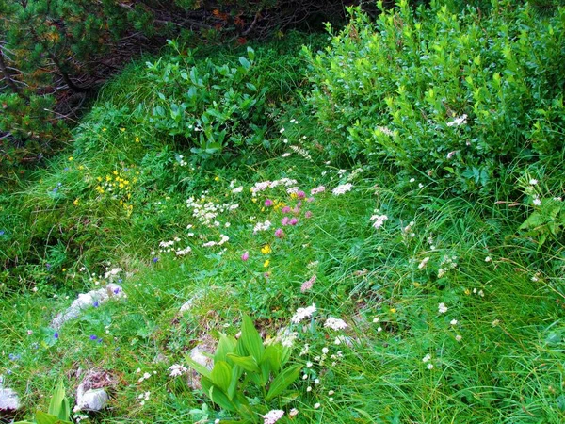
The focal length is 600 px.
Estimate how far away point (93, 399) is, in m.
3.186
